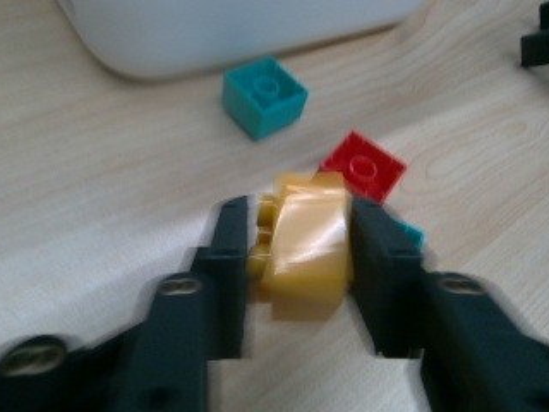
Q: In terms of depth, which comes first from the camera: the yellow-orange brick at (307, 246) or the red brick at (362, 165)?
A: The yellow-orange brick
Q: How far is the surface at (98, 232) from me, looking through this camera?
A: ~14.9 centimetres
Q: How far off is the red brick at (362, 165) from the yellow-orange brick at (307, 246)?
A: ~9.4 centimetres
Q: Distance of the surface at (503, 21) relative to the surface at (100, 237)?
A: ~37.9 centimetres
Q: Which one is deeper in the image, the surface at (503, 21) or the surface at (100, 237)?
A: The surface at (503, 21)
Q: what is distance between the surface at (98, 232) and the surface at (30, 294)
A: ~3.3 centimetres
